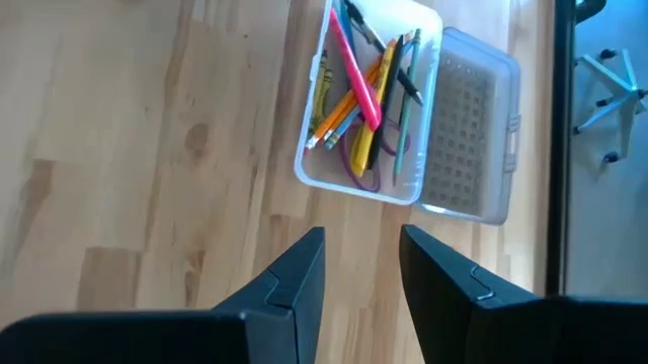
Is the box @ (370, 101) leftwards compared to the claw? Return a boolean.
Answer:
False
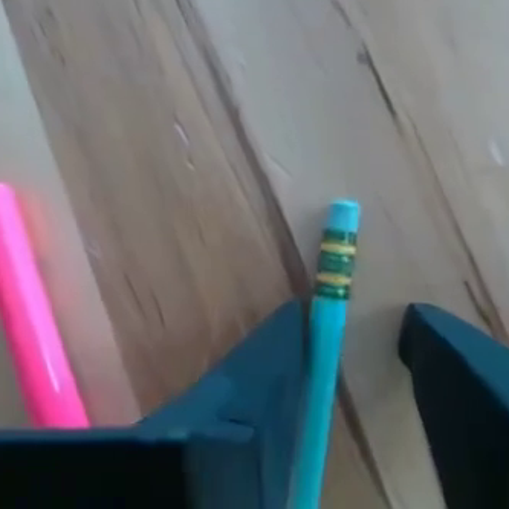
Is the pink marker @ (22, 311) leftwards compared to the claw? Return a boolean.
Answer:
True
